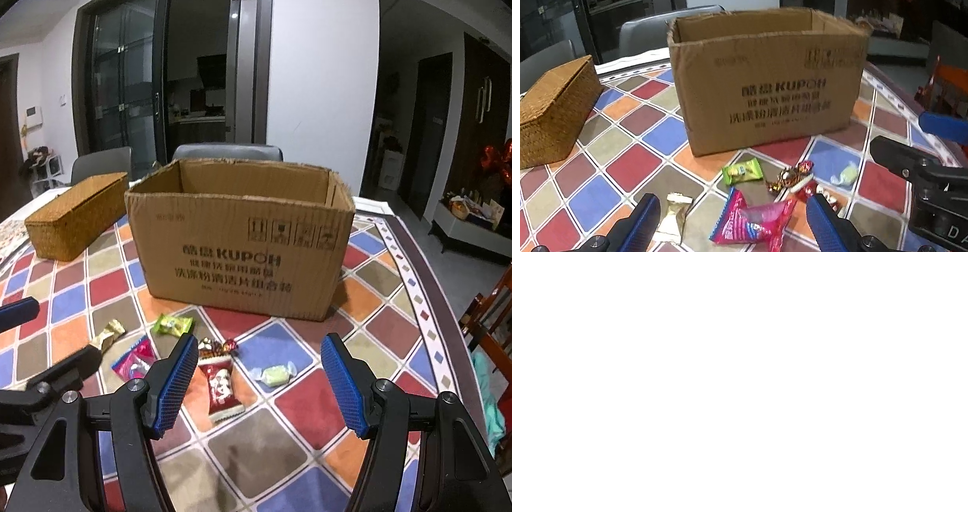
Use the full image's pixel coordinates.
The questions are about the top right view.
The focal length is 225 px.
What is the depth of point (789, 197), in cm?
23.6
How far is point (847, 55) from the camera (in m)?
0.221
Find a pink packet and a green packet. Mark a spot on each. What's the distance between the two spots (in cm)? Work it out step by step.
Pink packet: pixel (754, 223), depth ≈ 18.4 cm
Green packet: pixel (742, 172), depth ≈ 25.0 cm
Gap in the image plane ≈ 3.5 cm
Depth gap = 25.0 − 18.4 = 6.6 cm
Straight-line distance = √(gap in the image plane² + depth gap²) = √(3.5² + 6.6²) = 7.5 cm
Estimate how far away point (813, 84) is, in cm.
24.2
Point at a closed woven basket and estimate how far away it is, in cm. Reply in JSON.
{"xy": [551, 111], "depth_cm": 26.9}
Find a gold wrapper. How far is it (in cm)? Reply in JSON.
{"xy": [674, 217], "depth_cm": 21.5}
